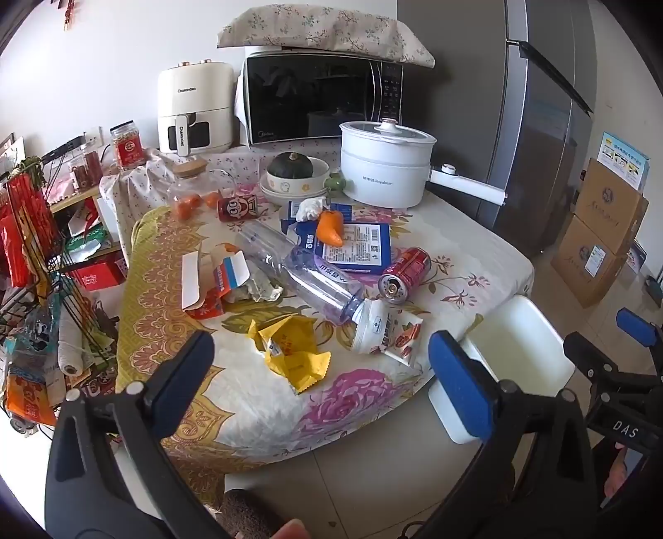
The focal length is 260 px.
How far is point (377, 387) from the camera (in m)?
0.271
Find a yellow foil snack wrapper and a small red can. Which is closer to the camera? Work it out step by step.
Yellow foil snack wrapper: pixel (289, 345), depth ≈ 27.5 cm
Small red can: pixel (406, 274), depth ≈ 33.3 cm
Depths: 27.5 < 33.3
Answer: yellow foil snack wrapper
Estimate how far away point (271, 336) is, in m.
0.262
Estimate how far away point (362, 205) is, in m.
0.597
